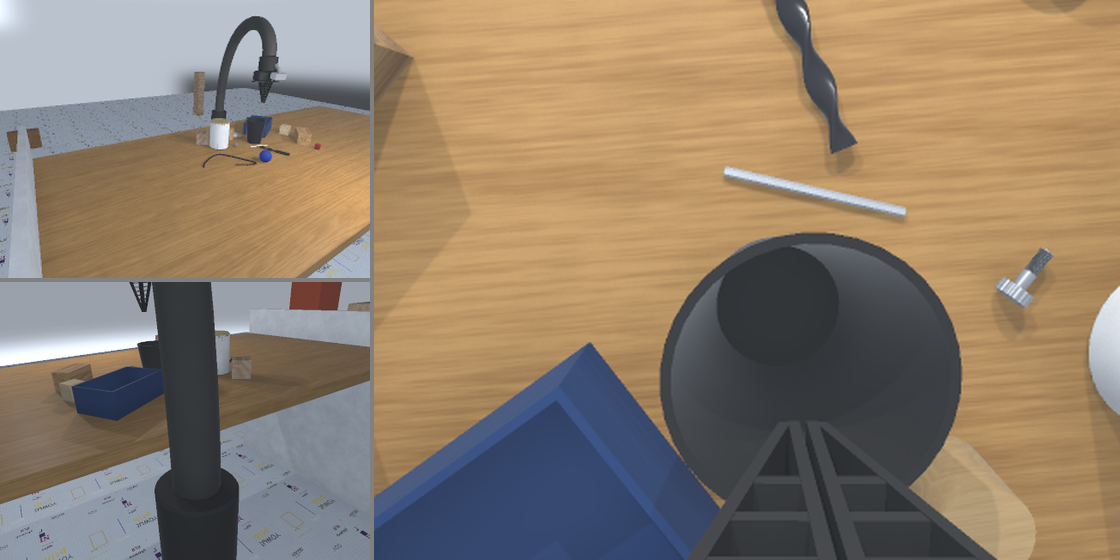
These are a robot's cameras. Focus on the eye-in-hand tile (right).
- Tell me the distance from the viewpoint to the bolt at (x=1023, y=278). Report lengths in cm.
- 26.3 centimeters
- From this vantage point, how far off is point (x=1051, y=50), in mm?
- 257 millimeters
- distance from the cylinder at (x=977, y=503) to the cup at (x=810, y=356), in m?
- 0.082 meters
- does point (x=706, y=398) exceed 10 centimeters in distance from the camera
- yes
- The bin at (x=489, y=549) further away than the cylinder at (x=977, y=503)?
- yes
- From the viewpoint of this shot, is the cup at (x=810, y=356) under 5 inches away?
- no
